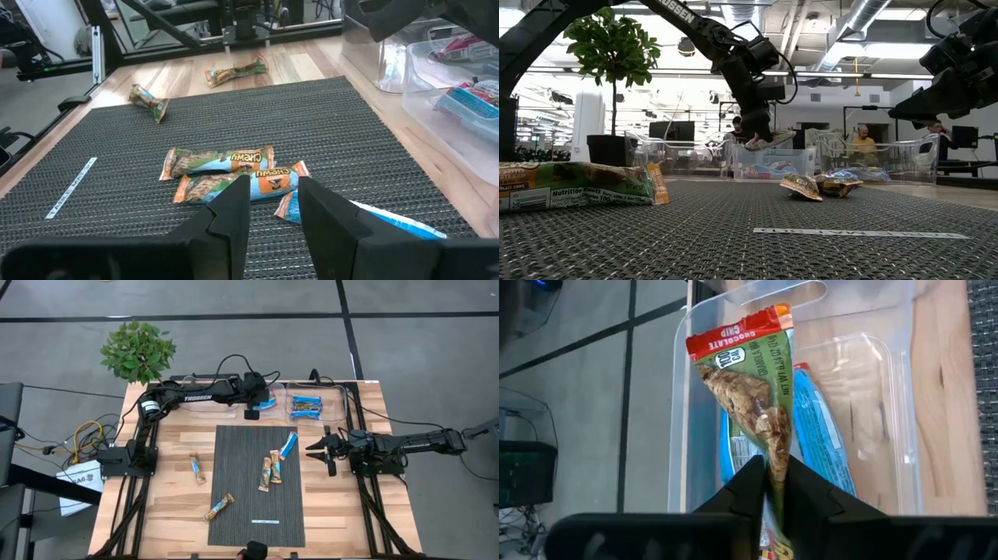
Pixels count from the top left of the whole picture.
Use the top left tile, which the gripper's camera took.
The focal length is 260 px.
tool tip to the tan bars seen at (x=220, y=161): 7 in.
